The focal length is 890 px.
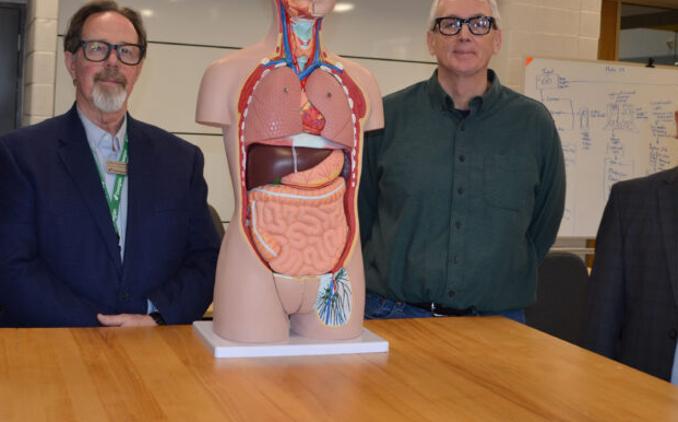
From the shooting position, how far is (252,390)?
56.4 inches

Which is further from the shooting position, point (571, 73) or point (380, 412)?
point (571, 73)

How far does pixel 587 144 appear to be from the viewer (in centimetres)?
546

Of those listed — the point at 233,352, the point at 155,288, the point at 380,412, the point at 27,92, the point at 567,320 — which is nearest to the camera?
the point at 380,412

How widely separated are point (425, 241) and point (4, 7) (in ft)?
14.8

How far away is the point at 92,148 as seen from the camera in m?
2.07

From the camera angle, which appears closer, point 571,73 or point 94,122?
point 94,122

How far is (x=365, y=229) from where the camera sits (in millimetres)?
2409

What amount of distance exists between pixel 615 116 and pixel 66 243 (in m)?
4.30

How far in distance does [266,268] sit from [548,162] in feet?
3.30

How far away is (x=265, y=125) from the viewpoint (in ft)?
5.53

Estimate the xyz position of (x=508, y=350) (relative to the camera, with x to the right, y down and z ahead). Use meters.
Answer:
(0.33, 0.28, 1.80)

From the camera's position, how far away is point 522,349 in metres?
1.82

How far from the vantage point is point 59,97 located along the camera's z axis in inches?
206

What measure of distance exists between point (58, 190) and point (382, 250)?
834 mm

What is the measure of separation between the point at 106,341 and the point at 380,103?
2.38 ft

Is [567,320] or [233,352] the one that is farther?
[567,320]

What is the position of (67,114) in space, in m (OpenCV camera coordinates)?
(-0.66, -0.23, 2.11)

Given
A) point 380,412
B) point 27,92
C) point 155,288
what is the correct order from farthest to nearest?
1. point 27,92
2. point 155,288
3. point 380,412

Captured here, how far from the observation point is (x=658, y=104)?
564 cm

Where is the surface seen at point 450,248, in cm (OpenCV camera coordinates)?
(28, 9, 225)

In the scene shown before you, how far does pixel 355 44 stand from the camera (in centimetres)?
594

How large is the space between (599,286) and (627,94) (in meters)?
3.52
